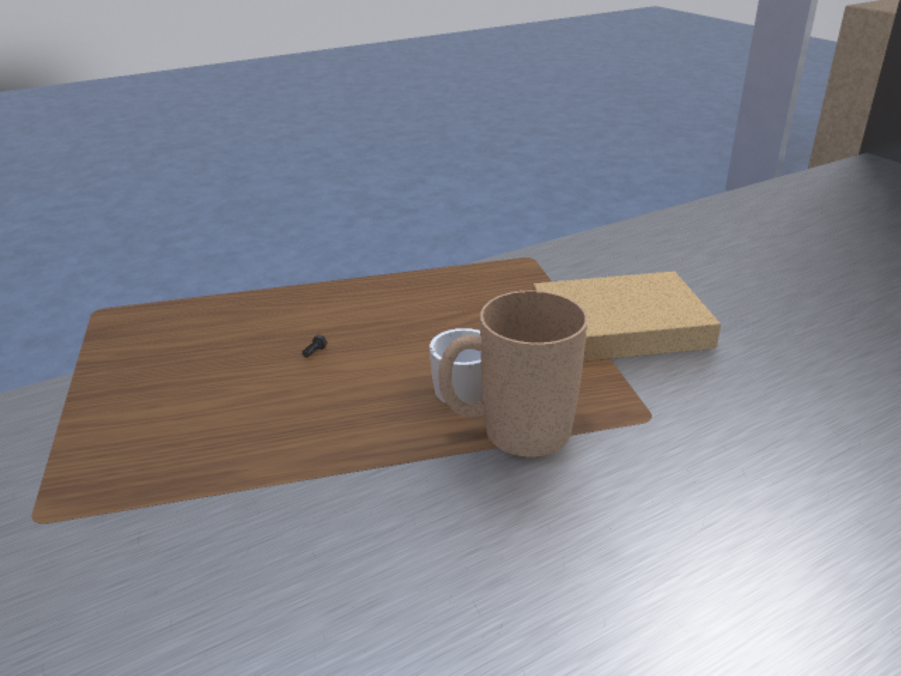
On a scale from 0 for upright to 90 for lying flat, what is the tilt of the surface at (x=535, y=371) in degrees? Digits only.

1

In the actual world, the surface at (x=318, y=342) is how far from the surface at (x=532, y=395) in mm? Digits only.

243

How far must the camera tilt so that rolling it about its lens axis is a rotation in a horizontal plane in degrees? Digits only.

58

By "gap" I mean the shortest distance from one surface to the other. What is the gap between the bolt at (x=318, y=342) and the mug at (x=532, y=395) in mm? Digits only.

166

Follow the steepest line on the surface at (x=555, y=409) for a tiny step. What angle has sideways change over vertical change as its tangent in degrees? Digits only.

3

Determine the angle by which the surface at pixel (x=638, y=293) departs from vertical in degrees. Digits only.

90

